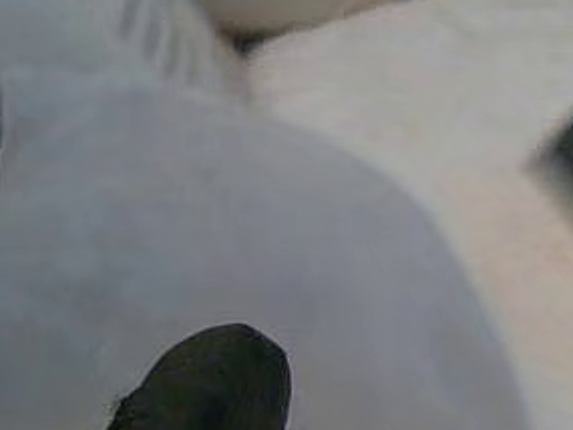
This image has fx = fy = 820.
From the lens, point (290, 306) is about 25 centimetres away.
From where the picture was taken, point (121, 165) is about 30 centimetres away.
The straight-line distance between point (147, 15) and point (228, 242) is 48 centimetres.
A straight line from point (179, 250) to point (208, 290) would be 2 centimetres long.
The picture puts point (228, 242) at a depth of 27 centimetres.
